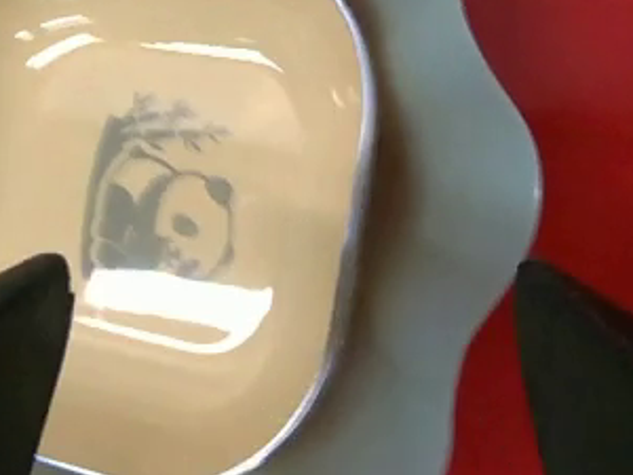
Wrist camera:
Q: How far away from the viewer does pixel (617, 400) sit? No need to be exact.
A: Roughly 4 inches.
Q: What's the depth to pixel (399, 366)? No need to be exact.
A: Roughly 8 inches.
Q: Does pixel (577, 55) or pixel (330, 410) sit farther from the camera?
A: Pixel (577, 55).
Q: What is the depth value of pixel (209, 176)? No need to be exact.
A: Roughly 9 inches.
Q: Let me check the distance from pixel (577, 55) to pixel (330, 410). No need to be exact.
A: Roughly 5 inches.
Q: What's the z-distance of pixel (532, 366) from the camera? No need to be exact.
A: Roughly 5 inches.
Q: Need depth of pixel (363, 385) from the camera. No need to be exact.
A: Roughly 8 inches.
